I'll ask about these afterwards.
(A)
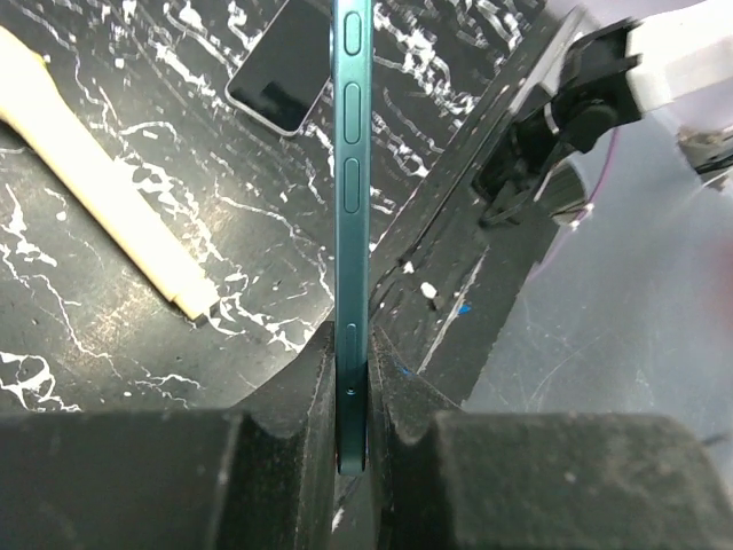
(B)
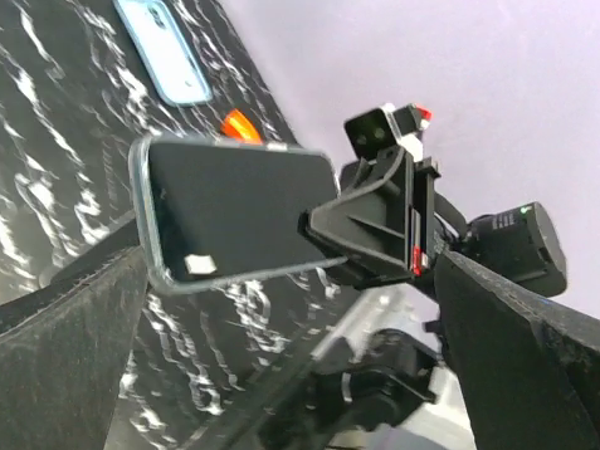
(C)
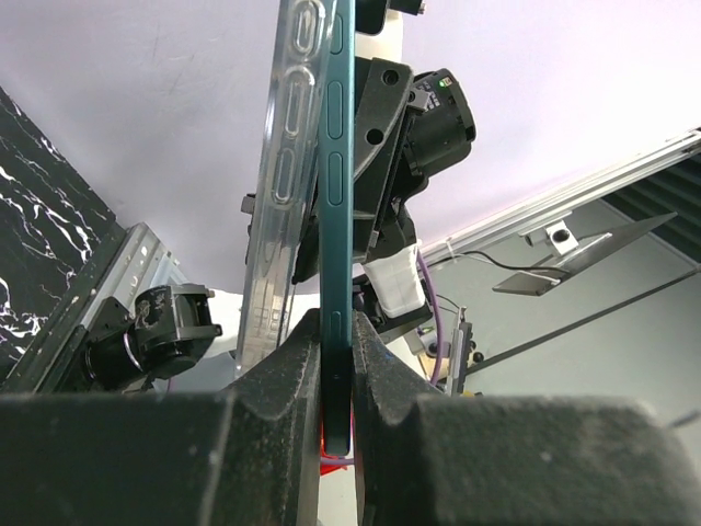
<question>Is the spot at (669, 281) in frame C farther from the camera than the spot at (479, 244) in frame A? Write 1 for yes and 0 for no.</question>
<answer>1</answer>
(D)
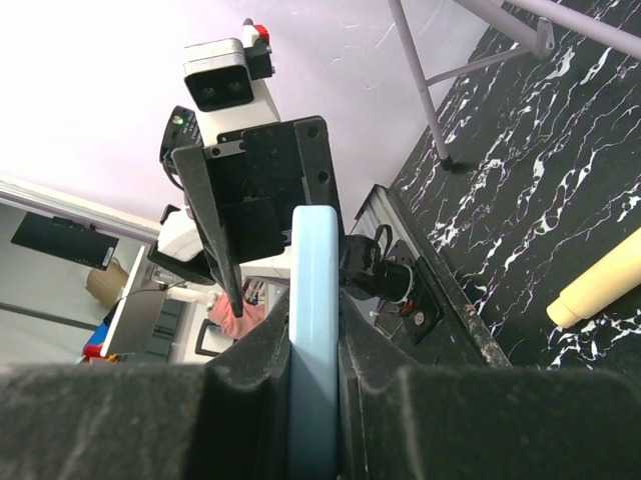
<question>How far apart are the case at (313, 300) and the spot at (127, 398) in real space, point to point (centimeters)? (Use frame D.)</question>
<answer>6.6</answer>
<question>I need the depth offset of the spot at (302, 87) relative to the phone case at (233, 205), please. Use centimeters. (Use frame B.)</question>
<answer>51.9</answer>
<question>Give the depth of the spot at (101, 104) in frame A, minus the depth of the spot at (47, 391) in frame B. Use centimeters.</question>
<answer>24.8</answer>
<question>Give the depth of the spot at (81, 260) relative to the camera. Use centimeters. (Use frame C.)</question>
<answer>53.7</answer>
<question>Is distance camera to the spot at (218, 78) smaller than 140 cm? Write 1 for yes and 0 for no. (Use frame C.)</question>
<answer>1</answer>
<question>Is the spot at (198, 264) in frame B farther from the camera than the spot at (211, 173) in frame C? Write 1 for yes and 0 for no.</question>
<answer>0</answer>
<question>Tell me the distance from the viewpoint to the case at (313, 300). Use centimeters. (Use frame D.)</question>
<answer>9.7</answer>
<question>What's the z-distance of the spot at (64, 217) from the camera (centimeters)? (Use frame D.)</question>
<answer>79.9</answer>
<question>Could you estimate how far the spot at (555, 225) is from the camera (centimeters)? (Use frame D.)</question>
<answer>42.1</answer>
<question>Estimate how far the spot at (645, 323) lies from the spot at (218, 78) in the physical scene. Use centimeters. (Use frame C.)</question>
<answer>314.3</answer>
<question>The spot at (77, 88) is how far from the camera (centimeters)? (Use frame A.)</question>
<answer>33.7</answer>
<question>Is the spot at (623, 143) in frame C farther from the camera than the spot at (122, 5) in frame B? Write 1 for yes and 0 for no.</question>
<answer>1</answer>
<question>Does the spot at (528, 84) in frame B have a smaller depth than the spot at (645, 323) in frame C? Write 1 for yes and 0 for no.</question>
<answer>1</answer>
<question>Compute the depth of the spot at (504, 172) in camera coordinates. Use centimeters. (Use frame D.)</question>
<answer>52.0</answer>
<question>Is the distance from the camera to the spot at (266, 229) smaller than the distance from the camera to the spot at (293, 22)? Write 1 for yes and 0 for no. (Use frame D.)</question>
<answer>1</answer>
